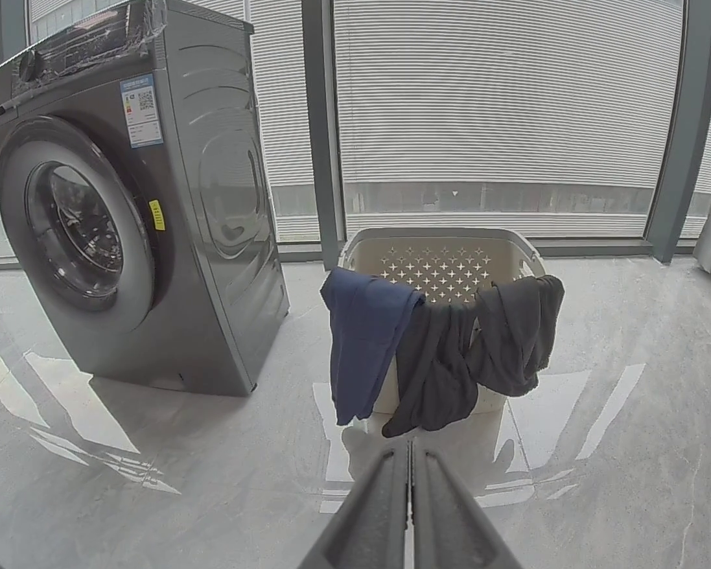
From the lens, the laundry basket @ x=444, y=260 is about 767 millimeters away.
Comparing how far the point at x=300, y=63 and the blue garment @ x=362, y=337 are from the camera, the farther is the point at x=300, y=63.
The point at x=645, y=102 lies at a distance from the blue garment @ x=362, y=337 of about 1489 millimeters.
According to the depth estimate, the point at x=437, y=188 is 1275 millimeters from the camera.
